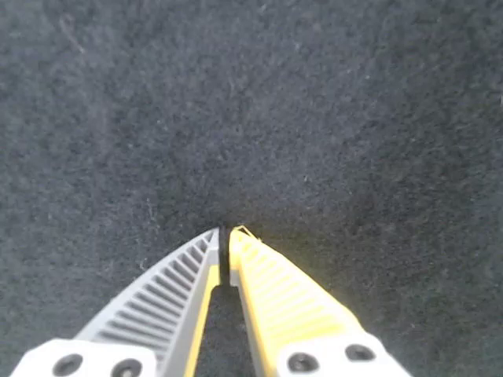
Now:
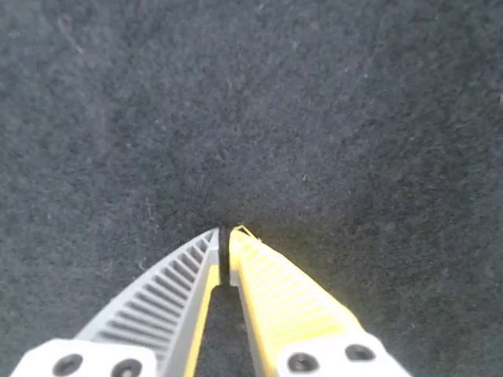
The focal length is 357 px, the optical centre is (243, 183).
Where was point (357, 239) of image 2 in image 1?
[358, 239]
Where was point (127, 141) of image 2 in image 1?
[129, 142]
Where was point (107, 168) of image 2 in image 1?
[108, 168]
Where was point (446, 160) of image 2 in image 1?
[447, 161]
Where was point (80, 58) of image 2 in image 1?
[82, 58]
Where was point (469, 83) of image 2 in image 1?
[470, 85]
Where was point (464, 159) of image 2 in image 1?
[464, 161]
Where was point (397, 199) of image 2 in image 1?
[397, 200]
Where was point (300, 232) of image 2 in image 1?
[301, 232]
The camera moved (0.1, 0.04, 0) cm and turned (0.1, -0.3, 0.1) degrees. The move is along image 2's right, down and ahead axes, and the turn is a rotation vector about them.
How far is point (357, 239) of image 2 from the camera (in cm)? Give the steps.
In image 1: (358, 239)
Lens distortion: small
Corrected for the turn = (358, 239) rotated by (-0.1, 0.3, -0.1) degrees = (360, 240)
Disparity in x = 360 - 357 = 3 px, too small to triangulate
Depth by eye ≈ 11.4 cm
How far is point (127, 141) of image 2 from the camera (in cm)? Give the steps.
In image 1: (129, 142)
Lens distortion: small
Corrected for the turn = (129, 142) rotated by (-0.1, 0.3, -0.1) degrees = (131, 143)
Disparity in x = 131 - 127 = 4 px, too small to triangulate
Depth by eye ≈ 9.9 cm
